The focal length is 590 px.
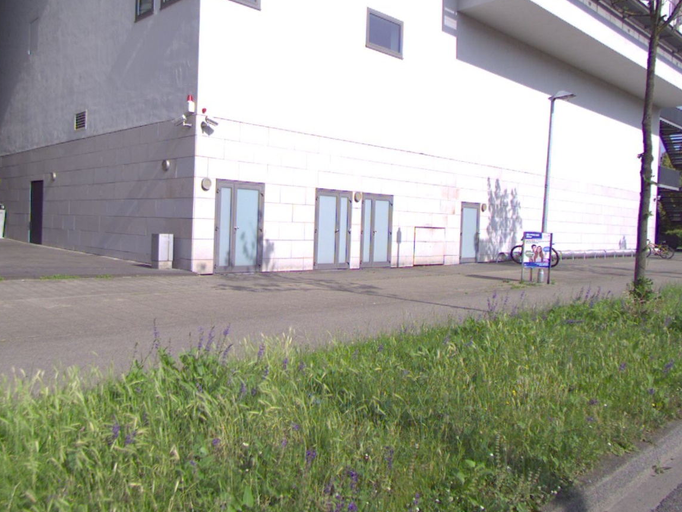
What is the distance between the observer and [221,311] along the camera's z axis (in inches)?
331

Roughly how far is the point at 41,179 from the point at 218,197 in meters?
10.0

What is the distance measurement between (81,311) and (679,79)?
3230 centimetres

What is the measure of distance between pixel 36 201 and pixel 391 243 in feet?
41.7

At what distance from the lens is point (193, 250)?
1323 cm

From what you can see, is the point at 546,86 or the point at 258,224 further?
the point at 546,86

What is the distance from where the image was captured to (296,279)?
13.2m

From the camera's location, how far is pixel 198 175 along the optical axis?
1317 centimetres

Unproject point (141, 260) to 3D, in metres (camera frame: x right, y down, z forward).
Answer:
(-5.14, 0.13, 14.76)

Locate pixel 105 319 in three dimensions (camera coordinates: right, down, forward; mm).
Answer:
(-2973, 786, 7187)

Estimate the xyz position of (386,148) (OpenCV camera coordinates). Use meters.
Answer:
(1.34, -3.13, 18.16)

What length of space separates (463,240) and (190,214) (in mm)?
11390

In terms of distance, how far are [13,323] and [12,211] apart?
17.7m

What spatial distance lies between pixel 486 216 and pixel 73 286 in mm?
16420

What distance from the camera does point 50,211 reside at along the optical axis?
19.0 metres

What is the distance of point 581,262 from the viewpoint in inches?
932

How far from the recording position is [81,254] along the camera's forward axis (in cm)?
1588

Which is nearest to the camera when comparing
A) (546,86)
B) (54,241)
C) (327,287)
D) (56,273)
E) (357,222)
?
(56,273)

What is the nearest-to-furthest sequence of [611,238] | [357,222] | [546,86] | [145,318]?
[145,318]
[357,222]
[546,86]
[611,238]

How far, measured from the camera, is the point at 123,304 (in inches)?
332

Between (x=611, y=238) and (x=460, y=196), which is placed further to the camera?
(x=611, y=238)

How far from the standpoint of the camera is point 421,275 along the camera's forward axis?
614 inches
